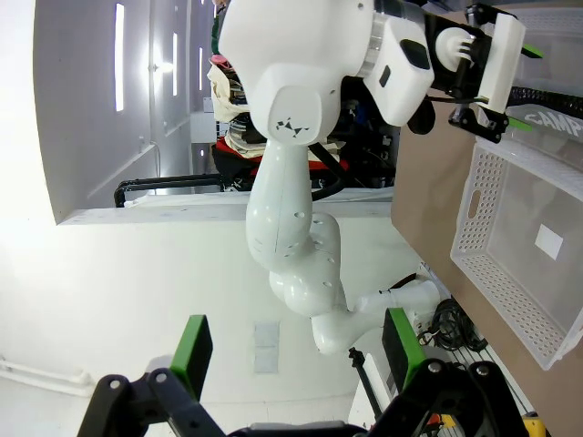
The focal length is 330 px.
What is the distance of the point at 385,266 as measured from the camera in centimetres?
201.3

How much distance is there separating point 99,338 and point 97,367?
0.36 meters

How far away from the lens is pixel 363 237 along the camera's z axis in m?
1.91

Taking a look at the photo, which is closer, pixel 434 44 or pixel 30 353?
pixel 434 44

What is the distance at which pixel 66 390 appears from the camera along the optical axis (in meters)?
2.07

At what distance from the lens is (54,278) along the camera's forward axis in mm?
1770

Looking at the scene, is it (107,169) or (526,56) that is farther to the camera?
(107,169)

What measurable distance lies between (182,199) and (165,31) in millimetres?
3030

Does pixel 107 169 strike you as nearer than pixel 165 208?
No

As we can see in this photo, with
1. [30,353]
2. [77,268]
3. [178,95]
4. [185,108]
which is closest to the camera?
[77,268]

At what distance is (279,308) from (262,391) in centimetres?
88.1

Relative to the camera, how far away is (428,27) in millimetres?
231

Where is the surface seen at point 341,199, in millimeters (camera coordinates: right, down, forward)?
(313, -158, 2120)

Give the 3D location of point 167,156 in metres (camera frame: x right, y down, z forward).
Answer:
(-1.601, -0.871, 3.980)

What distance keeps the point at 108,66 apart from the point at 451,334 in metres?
2.94

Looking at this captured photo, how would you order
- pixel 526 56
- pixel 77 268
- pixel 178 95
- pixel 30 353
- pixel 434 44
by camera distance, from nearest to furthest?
pixel 434 44
pixel 526 56
pixel 77 268
pixel 30 353
pixel 178 95

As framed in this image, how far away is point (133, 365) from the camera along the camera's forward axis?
2121 mm

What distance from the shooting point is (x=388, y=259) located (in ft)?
6.57

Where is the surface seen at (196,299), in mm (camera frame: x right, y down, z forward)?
(-589, 464, 1941)

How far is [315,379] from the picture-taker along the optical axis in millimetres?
2386

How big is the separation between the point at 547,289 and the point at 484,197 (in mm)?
190

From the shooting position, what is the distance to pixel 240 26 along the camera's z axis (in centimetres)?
24.5

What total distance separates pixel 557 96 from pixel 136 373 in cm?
273.0
